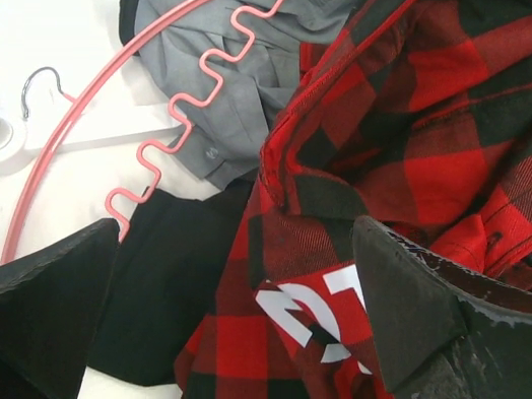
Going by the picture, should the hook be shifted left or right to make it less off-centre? right
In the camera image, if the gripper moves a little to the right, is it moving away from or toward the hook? away from
